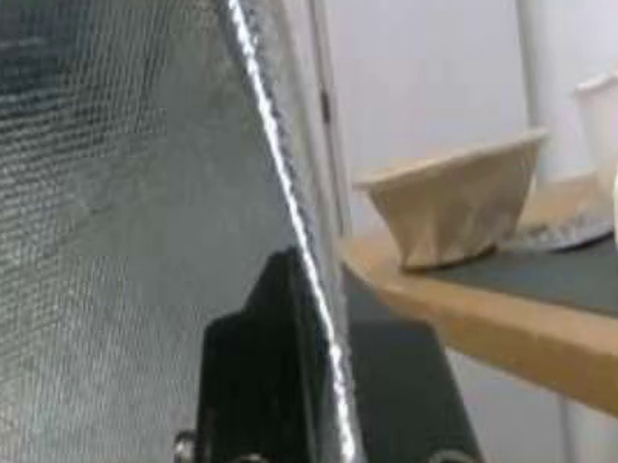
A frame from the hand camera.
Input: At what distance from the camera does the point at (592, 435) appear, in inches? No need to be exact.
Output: 58 in.
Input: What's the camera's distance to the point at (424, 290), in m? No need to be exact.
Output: 0.54 m.
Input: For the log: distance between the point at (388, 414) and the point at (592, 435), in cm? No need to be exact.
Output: 148 cm.
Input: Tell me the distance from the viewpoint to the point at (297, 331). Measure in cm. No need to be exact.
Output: 12 cm.
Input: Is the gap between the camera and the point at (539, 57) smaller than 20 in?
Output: No.
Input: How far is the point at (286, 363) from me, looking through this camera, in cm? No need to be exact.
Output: 12 cm.
